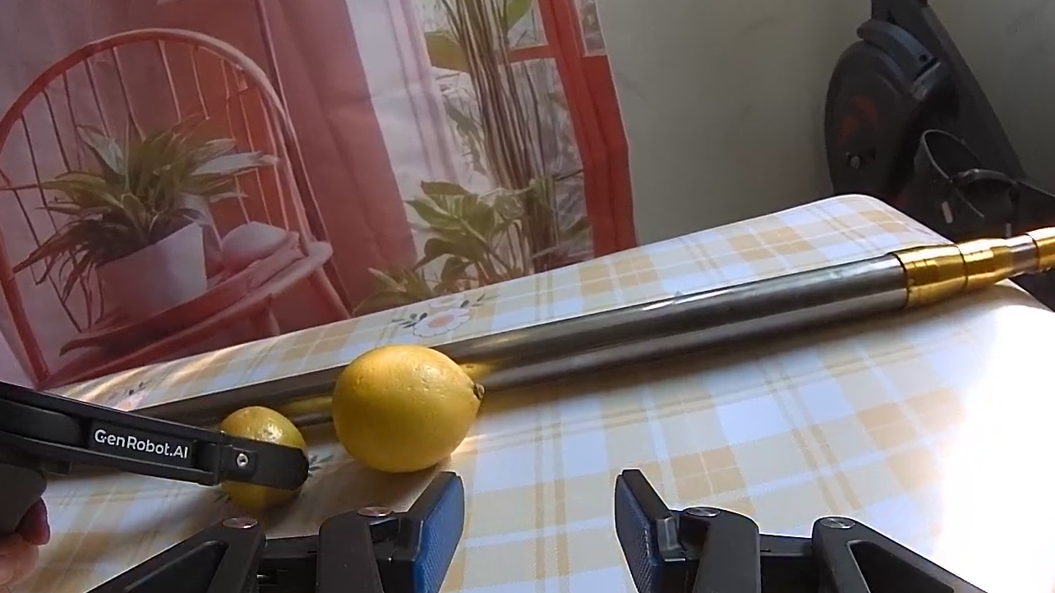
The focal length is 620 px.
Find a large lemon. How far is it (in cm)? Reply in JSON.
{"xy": [404, 405], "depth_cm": 24.0}
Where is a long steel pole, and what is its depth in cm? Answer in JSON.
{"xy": [925, 275], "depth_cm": 26.4}
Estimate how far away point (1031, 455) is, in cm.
17.8
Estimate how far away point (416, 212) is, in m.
0.804
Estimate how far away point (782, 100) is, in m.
1.210
